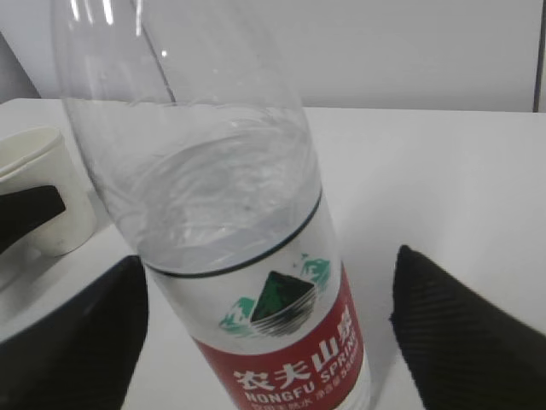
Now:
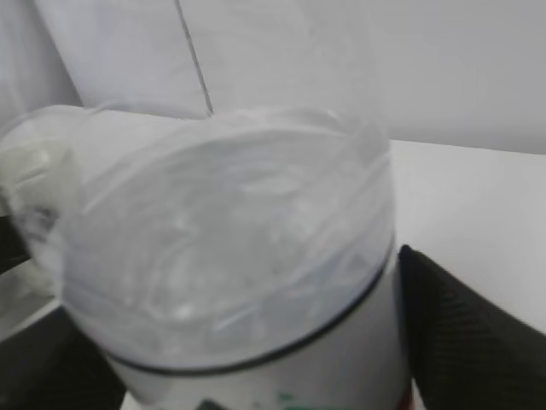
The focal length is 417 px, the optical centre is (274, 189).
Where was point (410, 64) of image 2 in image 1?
[338, 45]
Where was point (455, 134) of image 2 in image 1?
[378, 100]
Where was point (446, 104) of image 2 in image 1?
[369, 77]
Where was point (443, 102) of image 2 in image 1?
[366, 75]
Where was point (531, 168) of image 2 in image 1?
[431, 123]
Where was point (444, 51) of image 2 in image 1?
[363, 34]
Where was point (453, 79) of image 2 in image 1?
[372, 56]
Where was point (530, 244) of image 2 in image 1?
[424, 178]
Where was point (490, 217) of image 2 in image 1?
[399, 162]
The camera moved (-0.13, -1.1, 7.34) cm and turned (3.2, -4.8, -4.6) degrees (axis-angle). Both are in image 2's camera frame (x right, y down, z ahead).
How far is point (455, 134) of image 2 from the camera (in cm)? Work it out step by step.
Same point in image 1: (378, 100)
Lens distortion: small
Corrected for the turn = (378, 100) rotated by (-3.2, 4.8, 4.6) degrees = (421, 132)
Parallax in x = 421 - 455 = -34 px
Pixels from centre = 421 - 274 = 147 px
Depth = (focal length · move right - pixels from centre · move ahead) / parallax = (417 · (-0.13) - 147 · 7.34) / (-34) = (-54.21 - 1078.98) / (-34) = -1133.19 / (-34) = 33.3 cm
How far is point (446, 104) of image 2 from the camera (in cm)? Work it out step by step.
Same point in image 1: (369, 77)
Lens distortion: small
Corrected for the turn = (369, 77) rotated by (-3.2, 4.8, 4.6) degrees = (413, 109)
Parallax in x = 413 - 446 = -33 px
Pixels from centre = 413 - 274 = 139 px
Depth = (focal length · move right - pixels from centre · move ahead) / parallax = (417 · (-0.13) - 139 · 7.34) / (-33) = (-54.21 - 1020.26) / (-33) = -1074.47 / (-33) = 32.6 cm
